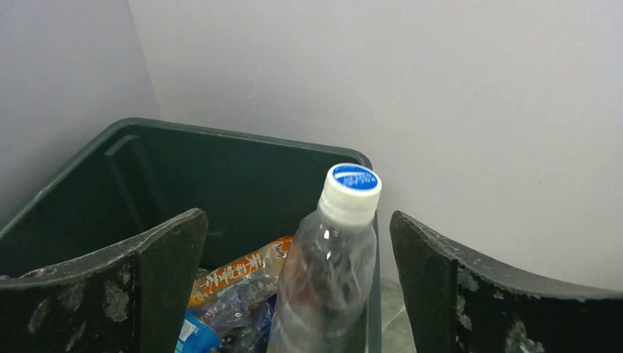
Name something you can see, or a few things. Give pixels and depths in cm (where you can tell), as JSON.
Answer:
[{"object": "clear btl", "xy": [323, 272]}, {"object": "orange-label btl", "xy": [235, 273], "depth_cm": 37.6}]

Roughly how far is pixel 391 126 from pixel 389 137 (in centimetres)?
1.8

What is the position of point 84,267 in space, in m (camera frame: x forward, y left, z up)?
(0.080, 0.058, -0.023)

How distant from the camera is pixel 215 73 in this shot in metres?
0.406

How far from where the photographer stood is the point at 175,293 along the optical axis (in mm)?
117

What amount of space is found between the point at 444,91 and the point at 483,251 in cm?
28.7

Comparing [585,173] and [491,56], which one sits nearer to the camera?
[491,56]

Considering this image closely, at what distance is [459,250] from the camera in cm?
9.5

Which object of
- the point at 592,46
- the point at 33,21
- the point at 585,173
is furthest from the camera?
the point at 585,173

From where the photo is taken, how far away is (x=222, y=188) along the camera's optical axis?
37.0 centimetres

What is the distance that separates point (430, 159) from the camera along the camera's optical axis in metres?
0.414

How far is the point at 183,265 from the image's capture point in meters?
0.123

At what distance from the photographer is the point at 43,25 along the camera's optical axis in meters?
0.260

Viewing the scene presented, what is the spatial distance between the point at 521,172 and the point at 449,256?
38.2 centimetres

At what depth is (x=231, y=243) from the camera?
17.08 inches

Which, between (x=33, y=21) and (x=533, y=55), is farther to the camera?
(x=533, y=55)

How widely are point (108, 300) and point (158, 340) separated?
1.35 inches

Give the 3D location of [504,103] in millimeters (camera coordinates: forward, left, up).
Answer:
(347, -214, 83)
